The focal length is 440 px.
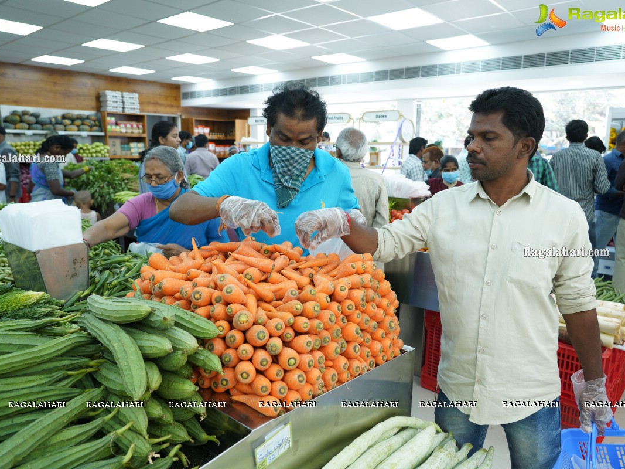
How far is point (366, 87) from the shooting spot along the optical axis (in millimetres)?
10968

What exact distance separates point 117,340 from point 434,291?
2276 millimetres

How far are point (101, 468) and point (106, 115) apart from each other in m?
13.5

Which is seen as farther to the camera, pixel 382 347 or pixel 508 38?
pixel 508 38

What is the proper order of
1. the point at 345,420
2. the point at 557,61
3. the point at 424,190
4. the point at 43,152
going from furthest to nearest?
the point at 557,61
the point at 43,152
the point at 424,190
the point at 345,420

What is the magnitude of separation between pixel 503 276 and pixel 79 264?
1582mm

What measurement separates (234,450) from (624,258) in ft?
19.5

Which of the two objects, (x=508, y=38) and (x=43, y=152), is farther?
(x=508, y=38)

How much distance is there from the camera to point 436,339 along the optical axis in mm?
3367

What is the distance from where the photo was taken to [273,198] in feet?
6.72

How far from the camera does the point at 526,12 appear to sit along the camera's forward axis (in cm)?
672

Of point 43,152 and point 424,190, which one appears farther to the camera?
point 43,152

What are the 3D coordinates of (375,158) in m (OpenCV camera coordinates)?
(1.43, -1.72, 9.97)

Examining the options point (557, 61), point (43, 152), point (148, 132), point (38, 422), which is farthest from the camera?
point (148, 132)

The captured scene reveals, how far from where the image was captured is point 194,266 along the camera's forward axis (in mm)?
1570

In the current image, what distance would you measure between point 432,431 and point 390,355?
29 centimetres

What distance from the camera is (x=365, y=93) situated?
11.6 metres

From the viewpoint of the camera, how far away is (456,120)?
41.4ft

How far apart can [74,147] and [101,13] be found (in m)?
2.26

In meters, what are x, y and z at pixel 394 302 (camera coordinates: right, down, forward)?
(0.32, 0.26, 1.70)

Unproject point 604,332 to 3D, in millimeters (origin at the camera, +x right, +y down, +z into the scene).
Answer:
(1838, 613, 2727)

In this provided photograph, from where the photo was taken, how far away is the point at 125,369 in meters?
1.06

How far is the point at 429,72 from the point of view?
32.6ft
